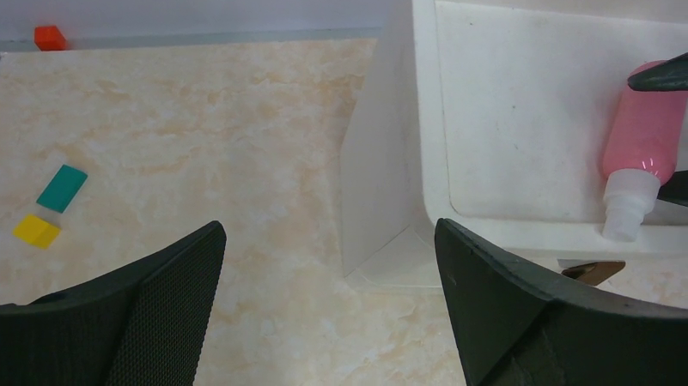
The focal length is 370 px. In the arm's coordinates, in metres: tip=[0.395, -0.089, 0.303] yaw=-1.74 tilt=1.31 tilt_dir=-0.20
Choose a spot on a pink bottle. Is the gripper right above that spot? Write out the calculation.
Pink bottle: at (641, 152)
Going straight down, the gripper lands at: (298, 308)
Offset right in the picture ≈ 0.174 m
Offset up in the picture ≈ 0.054 m
Picture right, in the arm's axes = (cos(yaw), sin(yaw)) = (cos(-1.74), sin(-1.74)) = (-0.168, -0.986)
Picture up, in the arm's axes = (-sin(yaw), cos(yaw)) = (0.986, -0.168)
Move = offset right * picture right + offset up * picture up = 0.174 * (-0.168, -0.986) + 0.054 * (0.986, -0.168) = (0.024, -0.181) m
New position = tip + move = (0.395, -0.089) + (0.024, -0.181) = (0.419, -0.270) m
Length of the move = sqrt(0.024^2 + (-0.181)^2) = 0.183 m
Lined up (within 0.02 m)? 0.183 >= 0.02, so no
